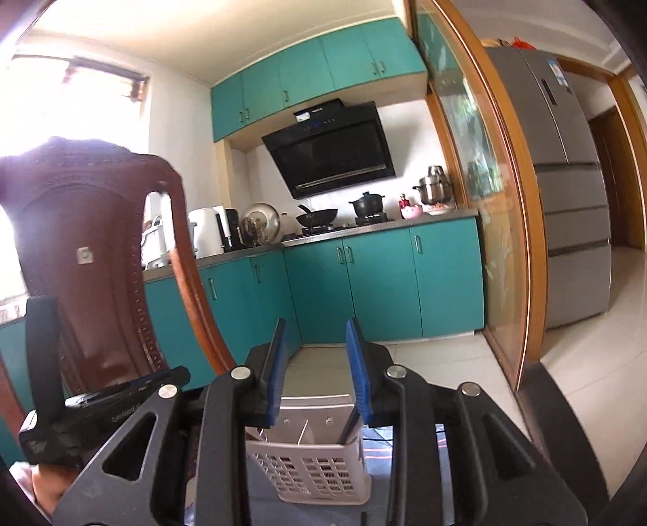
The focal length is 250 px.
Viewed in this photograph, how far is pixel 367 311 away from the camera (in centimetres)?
161.1

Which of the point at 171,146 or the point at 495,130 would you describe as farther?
the point at 171,146

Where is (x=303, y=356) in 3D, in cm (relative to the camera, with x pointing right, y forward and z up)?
(-11.9, 168.9, -66.1)

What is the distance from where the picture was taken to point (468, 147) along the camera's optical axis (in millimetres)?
1185

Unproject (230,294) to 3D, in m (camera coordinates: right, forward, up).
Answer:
(-0.442, 1.177, -0.153)

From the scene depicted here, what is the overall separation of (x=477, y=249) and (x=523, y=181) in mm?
691

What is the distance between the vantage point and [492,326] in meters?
1.21

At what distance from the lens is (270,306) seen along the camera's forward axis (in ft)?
4.86

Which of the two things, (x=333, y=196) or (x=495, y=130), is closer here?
(x=495, y=130)

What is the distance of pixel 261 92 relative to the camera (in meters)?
1.68

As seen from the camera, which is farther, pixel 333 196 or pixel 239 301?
pixel 333 196

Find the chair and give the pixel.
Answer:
(93,263)

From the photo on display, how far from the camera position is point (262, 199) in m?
2.22

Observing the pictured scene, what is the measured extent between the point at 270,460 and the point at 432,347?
1423 millimetres

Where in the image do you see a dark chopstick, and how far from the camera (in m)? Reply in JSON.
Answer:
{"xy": [348, 429], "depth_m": 0.213}

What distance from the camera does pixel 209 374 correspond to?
936 mm

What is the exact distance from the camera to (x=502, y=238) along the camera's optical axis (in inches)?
37.77

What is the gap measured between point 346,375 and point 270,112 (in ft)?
6.44

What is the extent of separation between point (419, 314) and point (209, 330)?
140.4 cm
